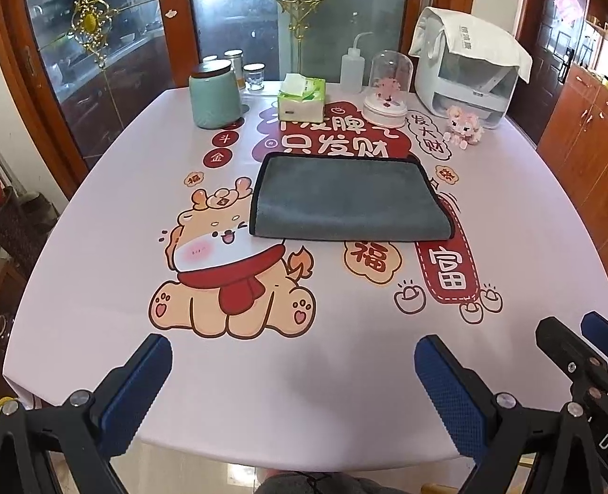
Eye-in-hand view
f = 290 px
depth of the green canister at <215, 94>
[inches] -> 20.4 inches
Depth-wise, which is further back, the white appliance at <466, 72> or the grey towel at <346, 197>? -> the white appliance
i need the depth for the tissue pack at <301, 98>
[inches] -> 21.8 inches
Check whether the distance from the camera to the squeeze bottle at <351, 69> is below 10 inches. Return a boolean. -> false
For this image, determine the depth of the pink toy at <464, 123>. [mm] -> 541 millimetres
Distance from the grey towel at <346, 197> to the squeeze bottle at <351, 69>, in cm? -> 46.0 centimetres
